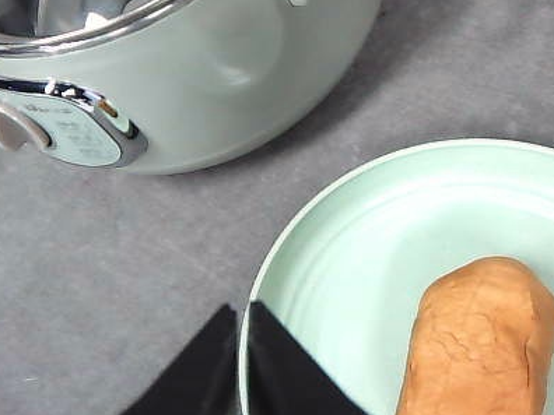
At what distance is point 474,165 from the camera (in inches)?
12.06

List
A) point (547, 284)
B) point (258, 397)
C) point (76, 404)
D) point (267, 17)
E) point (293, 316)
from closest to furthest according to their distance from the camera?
point (258, 397) < point (267, 17) < point (547, 284) < point (293, 316) < point (76, 404)

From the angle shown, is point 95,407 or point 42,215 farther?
point 42,215

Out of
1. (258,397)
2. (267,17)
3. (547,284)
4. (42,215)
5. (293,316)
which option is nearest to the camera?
(258,397)

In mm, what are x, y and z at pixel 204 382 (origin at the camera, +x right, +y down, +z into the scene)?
(-11, 25, 93)

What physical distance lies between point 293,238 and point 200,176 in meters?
0.085

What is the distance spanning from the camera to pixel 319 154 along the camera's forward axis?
1.161 ft

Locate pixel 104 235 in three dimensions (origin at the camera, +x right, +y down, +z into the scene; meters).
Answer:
(-0.103, 0.017, 0.372)

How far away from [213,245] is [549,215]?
16.8 centimetres

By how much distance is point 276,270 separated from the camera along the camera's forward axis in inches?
12.18

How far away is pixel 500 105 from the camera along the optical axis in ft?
1.099

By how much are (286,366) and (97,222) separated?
0.983ft

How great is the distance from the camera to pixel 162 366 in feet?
1.086

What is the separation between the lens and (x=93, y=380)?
338 millimetres

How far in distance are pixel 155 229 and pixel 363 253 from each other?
4.80 inches

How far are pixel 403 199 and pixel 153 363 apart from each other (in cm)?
15.5

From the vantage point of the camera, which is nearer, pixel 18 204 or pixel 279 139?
pixel 279 139

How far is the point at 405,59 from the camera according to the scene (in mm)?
361

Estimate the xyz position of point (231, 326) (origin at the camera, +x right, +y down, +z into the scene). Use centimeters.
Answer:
(-0.8, 2.2, 11.6)

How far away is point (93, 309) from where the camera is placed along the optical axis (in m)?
0.355

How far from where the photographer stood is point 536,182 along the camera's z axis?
299 millimetres

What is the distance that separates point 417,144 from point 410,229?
5.1 cm

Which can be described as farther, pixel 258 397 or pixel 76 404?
pixel 76 404
